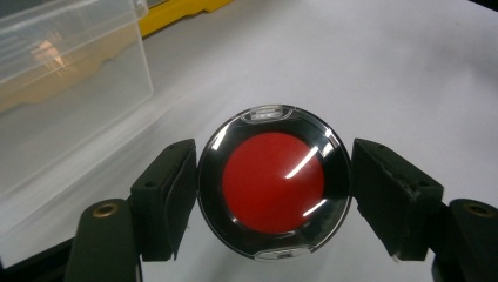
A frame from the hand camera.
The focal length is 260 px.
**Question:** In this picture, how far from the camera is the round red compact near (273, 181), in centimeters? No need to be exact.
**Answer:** approx. 8 cm

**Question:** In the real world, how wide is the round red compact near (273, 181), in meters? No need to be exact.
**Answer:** approx. 0.05 m

